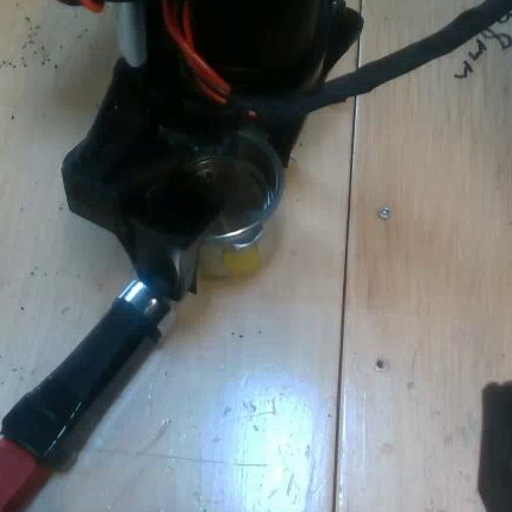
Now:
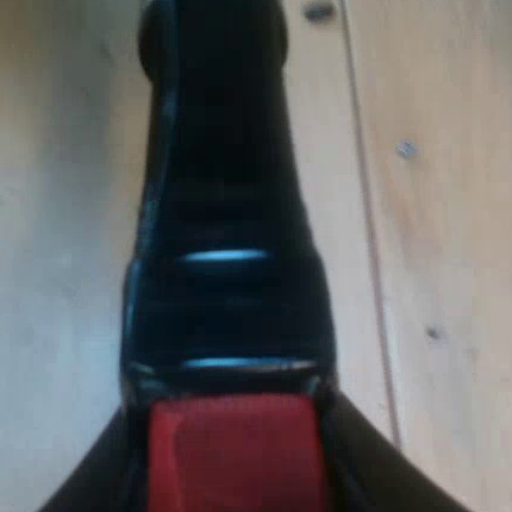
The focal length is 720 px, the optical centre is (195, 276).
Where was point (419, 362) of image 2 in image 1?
[366, 386]
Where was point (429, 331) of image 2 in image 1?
[377, 362]
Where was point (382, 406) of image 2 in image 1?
[331, 417]
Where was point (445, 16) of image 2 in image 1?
[439, 109]
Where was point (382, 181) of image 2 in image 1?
[361, 237]
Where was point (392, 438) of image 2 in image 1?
[332, 444]
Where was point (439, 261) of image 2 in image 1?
[397, 307]
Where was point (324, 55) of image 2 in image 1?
[331, 131]
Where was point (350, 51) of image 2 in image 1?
[353, 131]
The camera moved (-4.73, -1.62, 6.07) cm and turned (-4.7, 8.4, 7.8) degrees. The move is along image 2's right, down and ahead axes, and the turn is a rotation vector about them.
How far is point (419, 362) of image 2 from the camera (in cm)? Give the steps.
Same point in image 1: (366, 386)
Lens distortion: small
Corrected for the turn = (366, 386) rotated by (4.7, -8.4, -7.8) degrees = (266, 308)
Parallax in x = 266 - 419 = -153 px
Pixels from centre = 266 - 195 = 71 px
Depth = (focal length * move right - pixels from centre * move ahead) / parallax = (720 * (-4.73) - 71 * 6.07) / (-153) = (-3405.6 - 430.97) / (-153) = -3836.57 / (-153) = 25.1 cm
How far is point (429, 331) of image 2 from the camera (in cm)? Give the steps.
Same point in image 1: (377, 362)
Lens distortion: small
Corrected for the turn = (377, 362) rotated by (4.7, -8.4, -7.8) degrees = (273, 284)
Parallax in x = 273 - 429 = -156 px
Pixels from centre = 273 - 195 = 78 px
Depth = (focal length * move right - pixels from centre * move ahead) / parallax = (720 * (-4.73) - 78 * 6.07) / (-156) = (-3405.6 - 473.46) / (-156) = -3879.06 / (-156) = 24.9 cm
